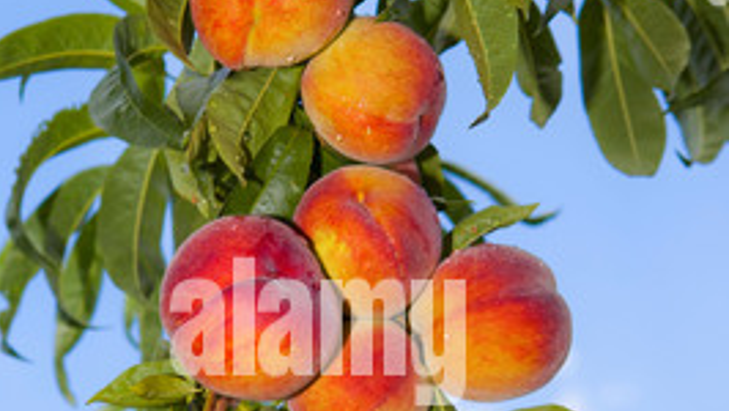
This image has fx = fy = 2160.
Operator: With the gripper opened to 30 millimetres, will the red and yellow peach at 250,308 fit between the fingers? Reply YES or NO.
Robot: NO
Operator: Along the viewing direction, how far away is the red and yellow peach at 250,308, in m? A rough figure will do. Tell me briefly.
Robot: The red and yellow peach at 250,308 lies at roughly 0.83 metres from the camera.
